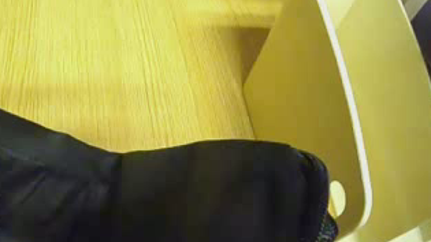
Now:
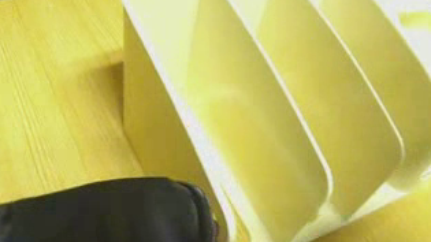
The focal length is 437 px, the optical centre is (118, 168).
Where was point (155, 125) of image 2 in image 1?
[293, 101]
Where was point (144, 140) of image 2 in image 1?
[268, 109]
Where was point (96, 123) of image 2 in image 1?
[216, 78]
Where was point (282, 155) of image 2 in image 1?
[405, 156]
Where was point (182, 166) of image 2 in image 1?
[320, 138]
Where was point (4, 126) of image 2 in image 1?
[124, 56]
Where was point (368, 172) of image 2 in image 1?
out of view
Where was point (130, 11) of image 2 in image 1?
out of view
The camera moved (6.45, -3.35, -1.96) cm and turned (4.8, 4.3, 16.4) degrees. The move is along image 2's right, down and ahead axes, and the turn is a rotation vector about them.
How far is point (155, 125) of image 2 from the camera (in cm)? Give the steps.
In image 1: (293, 101)
Lens distortion: too large to triangulate
Estimated depth ≈ 35.1 cm
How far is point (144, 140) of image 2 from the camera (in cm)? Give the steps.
In image 1: (268, 109)
Lens distortion: too large to triangulate
Estimated depth ≈ 39.5 cm
